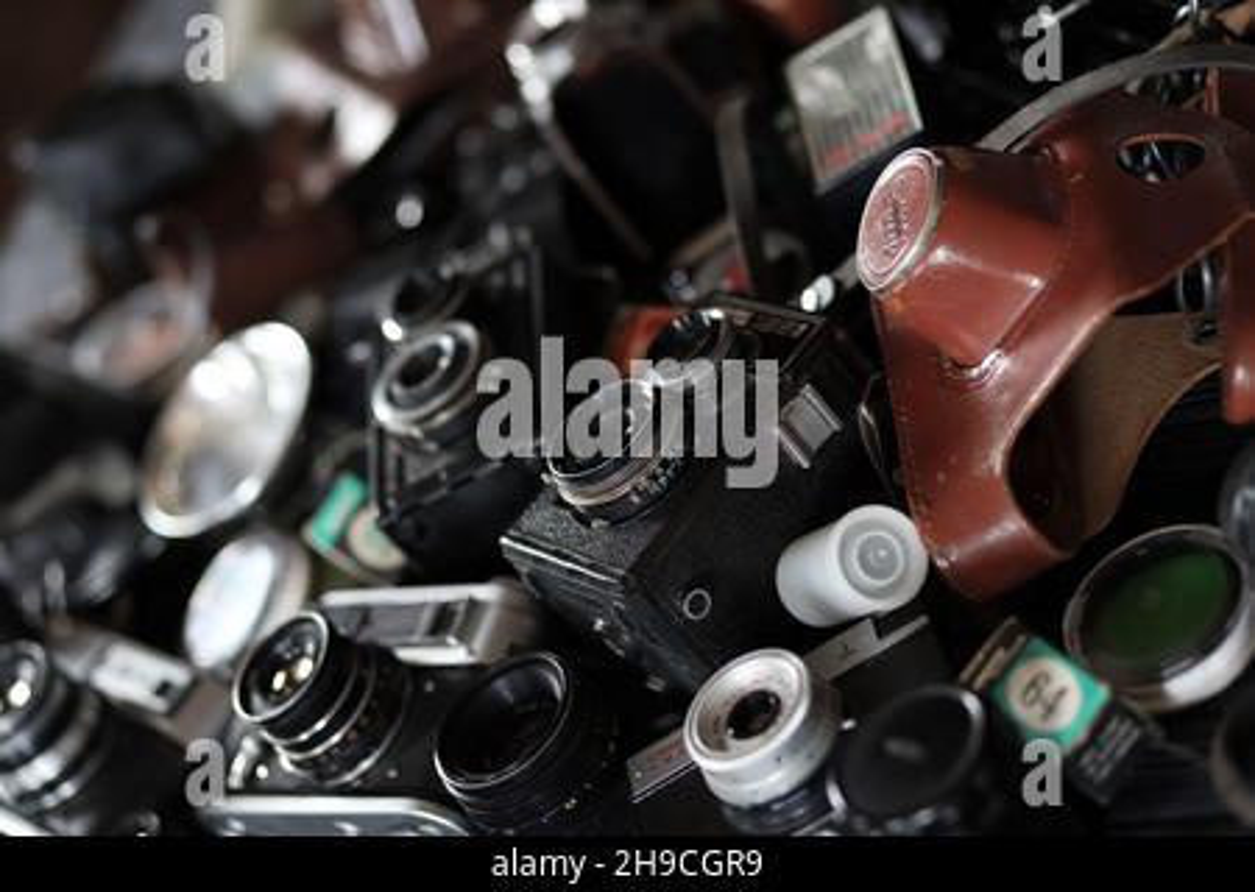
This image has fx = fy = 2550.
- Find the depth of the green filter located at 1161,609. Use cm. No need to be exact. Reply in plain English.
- 73 cm.
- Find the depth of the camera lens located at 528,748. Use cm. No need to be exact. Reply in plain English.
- 77 cm.
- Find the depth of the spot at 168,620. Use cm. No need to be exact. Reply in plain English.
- 105 cm.
